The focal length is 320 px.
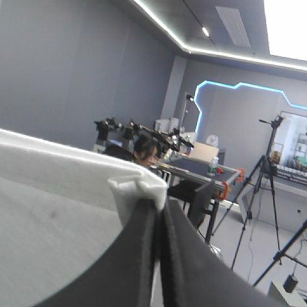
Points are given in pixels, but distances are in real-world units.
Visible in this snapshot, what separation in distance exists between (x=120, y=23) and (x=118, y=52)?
339 millimetres

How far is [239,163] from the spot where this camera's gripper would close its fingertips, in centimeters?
497.3

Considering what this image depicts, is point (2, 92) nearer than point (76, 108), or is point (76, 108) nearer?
point (2, 92)

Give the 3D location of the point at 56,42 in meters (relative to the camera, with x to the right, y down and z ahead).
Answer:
(-0.931, -1.061, 2.994)

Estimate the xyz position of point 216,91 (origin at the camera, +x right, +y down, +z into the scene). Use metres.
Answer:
(1.014, -1.005, 5.043)

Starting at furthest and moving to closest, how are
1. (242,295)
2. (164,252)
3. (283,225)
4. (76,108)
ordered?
1. (283,225)
2. (76,108)
3. (164,252)
4. (242,295)

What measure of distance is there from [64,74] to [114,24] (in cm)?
99.0

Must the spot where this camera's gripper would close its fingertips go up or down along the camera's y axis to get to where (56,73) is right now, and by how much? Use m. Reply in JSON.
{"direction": "up", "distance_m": 0.822}

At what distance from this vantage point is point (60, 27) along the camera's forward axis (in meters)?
2.996

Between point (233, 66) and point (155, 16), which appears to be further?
point (233, 66)

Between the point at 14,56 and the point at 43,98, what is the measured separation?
51.8cm

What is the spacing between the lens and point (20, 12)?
2.578m

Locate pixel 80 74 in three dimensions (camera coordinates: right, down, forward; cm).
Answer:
(-79.9, -86.4, 342.5)

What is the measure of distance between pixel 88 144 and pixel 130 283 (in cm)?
392.5

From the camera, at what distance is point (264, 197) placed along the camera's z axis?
473.5 cm

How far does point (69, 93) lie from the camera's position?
3.359 m

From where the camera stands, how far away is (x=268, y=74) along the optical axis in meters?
4.747

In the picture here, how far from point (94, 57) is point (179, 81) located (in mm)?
2025

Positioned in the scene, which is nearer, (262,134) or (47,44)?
(47,44)

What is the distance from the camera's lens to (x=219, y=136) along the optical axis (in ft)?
16.494

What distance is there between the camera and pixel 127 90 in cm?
434.9

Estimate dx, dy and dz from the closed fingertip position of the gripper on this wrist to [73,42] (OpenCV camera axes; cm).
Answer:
(-81.5, -116.0, 307.2)

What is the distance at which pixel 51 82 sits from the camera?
122.02 inches

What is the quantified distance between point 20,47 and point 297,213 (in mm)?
4173

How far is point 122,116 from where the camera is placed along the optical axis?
4.436m

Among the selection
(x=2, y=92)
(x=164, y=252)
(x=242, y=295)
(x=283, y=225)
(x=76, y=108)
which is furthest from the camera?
(x=283, y=225)

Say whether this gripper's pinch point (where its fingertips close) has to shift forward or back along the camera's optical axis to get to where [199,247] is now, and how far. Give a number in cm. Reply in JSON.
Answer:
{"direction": "back", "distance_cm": 3.8}
